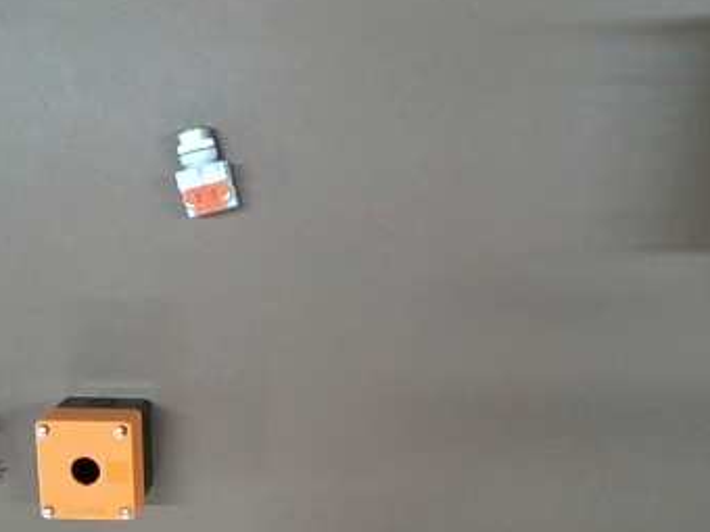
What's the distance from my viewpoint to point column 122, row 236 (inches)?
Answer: 24.6 in
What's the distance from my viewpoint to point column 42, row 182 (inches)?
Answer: 24.3 in
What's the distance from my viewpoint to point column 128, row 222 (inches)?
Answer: 24.5 in
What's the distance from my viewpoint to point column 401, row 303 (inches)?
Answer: 25.0 in
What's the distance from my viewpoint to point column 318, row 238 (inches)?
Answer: 24.7 in
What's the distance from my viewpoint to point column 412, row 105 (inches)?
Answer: 24.3 in
